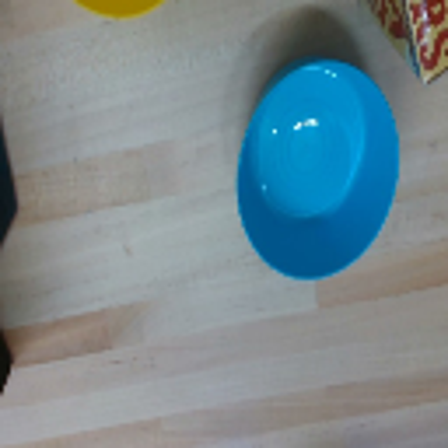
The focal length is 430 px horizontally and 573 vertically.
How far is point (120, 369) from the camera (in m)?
0.43
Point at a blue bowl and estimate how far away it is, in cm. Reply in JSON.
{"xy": [320, 166], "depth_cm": 35.4}
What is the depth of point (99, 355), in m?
0.43
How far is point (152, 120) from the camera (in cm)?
33.9
